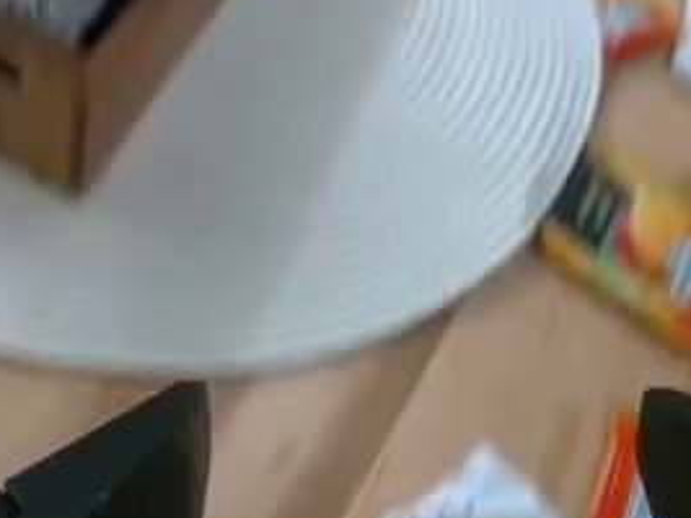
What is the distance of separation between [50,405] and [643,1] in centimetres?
31.6

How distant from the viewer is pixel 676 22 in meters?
0.394

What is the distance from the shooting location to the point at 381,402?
0.267 meters

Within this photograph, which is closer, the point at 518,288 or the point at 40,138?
the point at 40,138

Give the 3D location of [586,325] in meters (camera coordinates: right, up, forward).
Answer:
(0.088, -0.024, 0.305)

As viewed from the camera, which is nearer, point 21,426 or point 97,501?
point 97,501

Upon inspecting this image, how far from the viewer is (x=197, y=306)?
0.261 m

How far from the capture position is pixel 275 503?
242 mm

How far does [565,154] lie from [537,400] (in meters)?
0.105

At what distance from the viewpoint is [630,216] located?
0.331 m

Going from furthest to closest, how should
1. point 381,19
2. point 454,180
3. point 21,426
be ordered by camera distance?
point 381,19 → point 454,180 → point 21,426

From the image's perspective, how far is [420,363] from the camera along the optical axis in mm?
277

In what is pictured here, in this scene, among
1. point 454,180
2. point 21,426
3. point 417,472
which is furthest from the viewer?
point 454,180

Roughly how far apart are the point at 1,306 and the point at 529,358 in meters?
0.172

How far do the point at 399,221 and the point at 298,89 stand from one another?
62 mm

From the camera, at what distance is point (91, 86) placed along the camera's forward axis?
22.8 cm

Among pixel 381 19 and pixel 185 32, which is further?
pixel 381 19

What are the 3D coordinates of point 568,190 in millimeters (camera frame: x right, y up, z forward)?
(87, 27, 326)

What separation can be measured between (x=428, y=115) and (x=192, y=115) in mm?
90

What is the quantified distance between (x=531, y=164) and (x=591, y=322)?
0.216ft

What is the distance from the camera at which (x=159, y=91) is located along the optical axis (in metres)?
0.290

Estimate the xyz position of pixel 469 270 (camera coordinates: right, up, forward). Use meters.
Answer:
(0.044, -0.004, 0.296)

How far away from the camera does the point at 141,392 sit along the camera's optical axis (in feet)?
0.805
